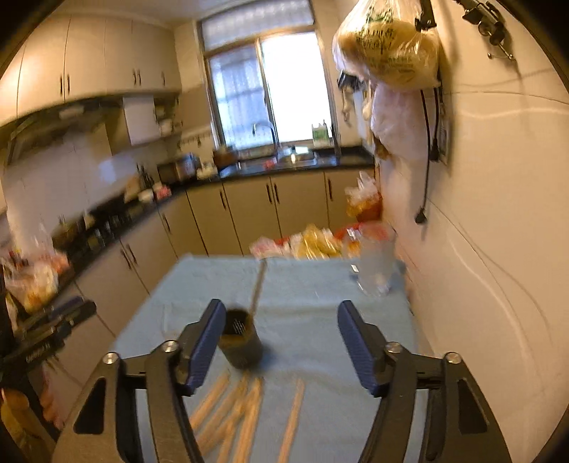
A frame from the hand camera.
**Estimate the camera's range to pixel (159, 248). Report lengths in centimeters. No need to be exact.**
133

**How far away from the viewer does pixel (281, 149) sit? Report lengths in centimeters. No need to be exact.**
172

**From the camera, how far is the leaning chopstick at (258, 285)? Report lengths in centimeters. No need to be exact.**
56

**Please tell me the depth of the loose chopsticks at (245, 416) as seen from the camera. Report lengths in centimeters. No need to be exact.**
27

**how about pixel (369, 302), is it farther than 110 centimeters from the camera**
Nope.

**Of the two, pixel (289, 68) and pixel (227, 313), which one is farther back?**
pixel (289, 68)

